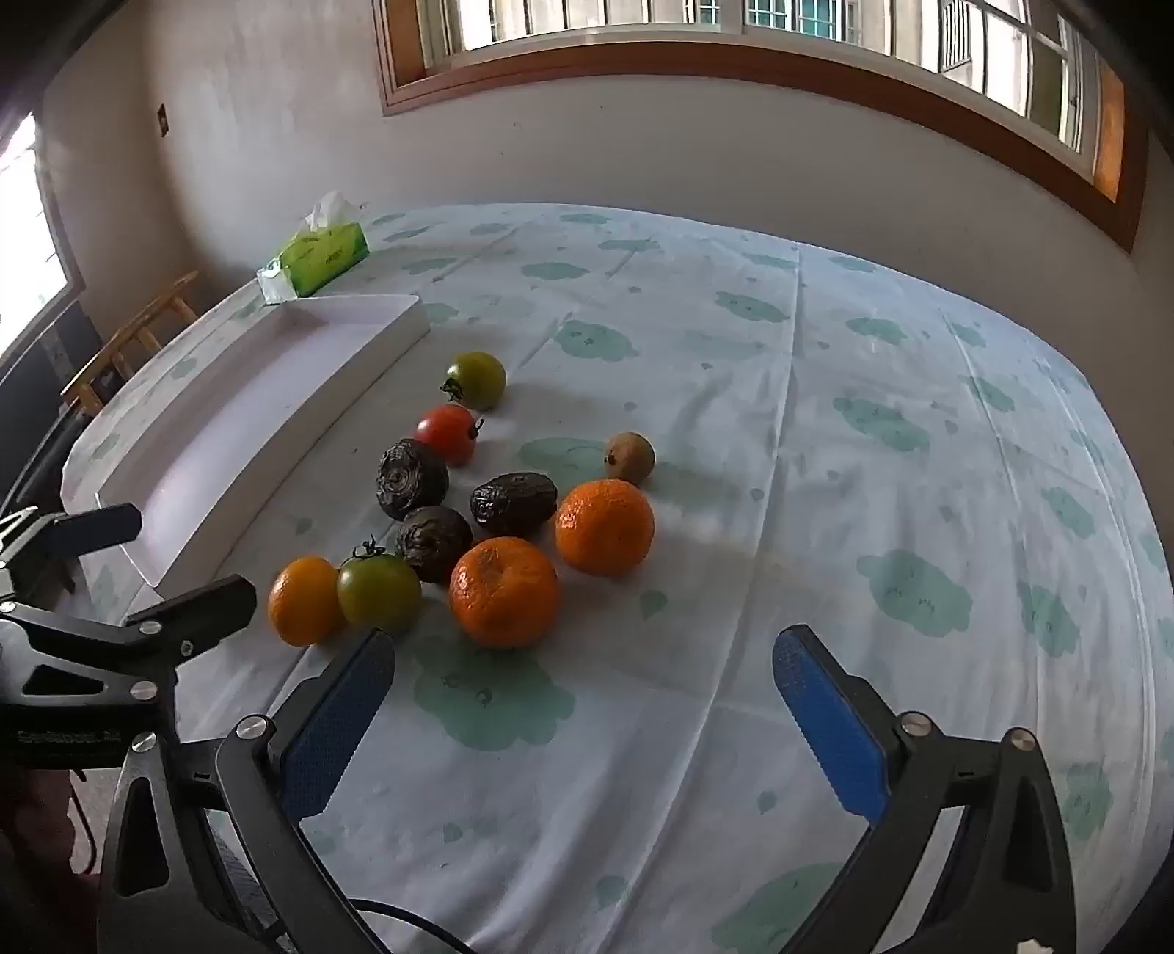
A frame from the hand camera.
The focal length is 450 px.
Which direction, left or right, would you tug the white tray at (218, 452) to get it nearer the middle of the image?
right

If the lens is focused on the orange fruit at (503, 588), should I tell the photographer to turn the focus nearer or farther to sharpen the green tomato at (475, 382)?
farther

